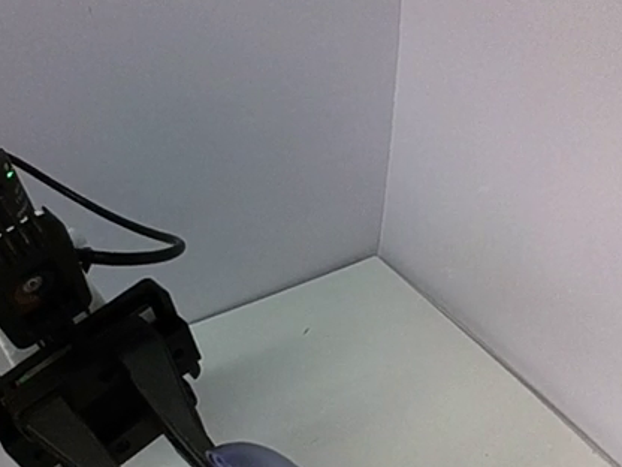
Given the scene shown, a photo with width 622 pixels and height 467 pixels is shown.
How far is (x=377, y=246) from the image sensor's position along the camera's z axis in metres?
0.88

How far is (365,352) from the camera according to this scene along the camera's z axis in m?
0.69

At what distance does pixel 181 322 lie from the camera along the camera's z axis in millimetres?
233

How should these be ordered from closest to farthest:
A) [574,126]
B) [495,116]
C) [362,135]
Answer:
[574,126]
[495,116]
[362,135]

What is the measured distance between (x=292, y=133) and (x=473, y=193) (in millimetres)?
251

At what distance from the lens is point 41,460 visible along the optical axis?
193 millimetres

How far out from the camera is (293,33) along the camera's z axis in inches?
23.11

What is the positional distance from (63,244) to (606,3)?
0.51 meters

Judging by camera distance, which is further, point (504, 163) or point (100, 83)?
point (504, 163)

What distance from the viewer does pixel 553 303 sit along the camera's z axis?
1.936 ft

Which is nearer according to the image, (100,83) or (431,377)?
(100,83)

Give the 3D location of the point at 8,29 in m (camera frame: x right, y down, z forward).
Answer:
(-0.283, -0.199, 0.404)

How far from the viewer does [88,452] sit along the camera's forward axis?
0.542 feet

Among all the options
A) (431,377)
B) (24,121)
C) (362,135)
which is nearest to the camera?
(24,121)

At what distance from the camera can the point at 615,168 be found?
0.47 meters

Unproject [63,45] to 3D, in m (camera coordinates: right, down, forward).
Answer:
(-0.240, -0.189, 0.444)

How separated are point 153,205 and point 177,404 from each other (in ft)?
1.46

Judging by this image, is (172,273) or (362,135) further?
(362,135)

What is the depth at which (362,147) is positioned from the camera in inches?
29.29

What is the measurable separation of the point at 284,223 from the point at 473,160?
275mm

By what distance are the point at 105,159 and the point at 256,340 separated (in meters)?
0.32

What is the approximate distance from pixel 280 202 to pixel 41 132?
13.30 inches

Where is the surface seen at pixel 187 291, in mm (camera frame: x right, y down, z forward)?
(-169, 79, 690)
